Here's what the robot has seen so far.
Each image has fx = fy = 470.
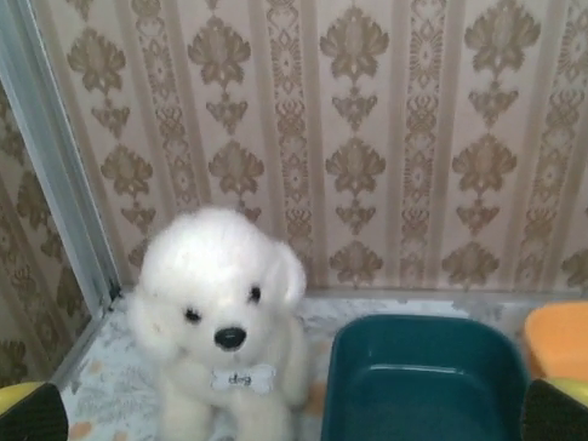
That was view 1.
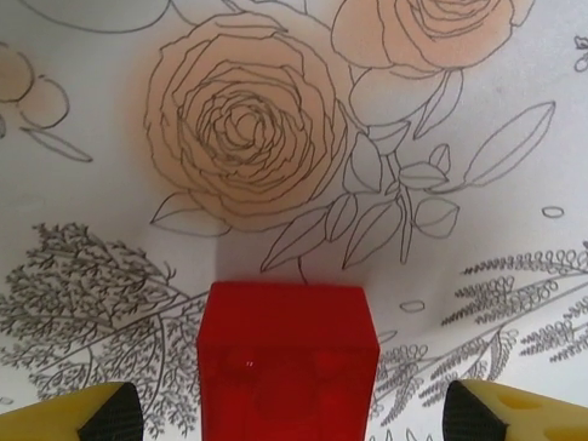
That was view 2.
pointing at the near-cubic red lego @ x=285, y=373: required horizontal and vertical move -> 0.1 centimetres to the left, 1.2 centimetres up
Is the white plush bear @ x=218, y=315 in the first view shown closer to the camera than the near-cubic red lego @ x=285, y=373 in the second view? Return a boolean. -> False
